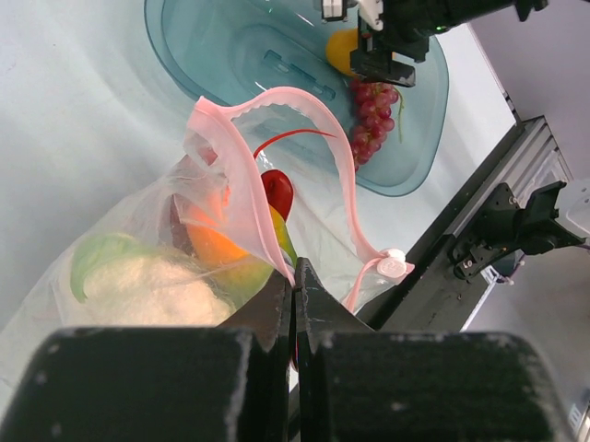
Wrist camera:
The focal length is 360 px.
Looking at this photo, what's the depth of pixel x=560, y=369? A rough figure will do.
Approximately 69 centimetres.

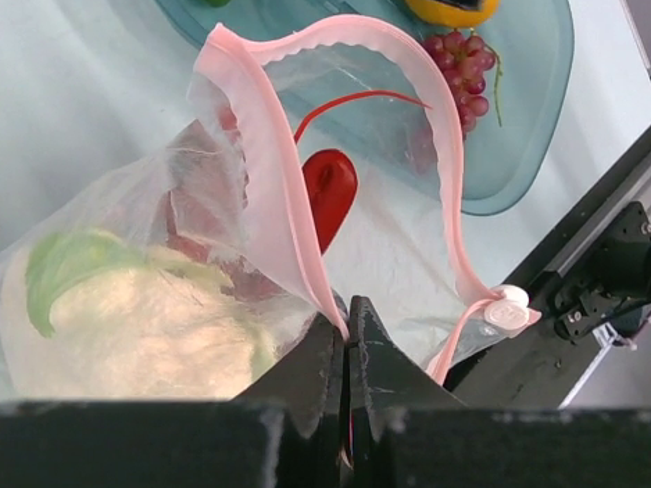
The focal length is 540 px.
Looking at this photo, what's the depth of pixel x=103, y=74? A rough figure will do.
Approximately 37 centimetres.

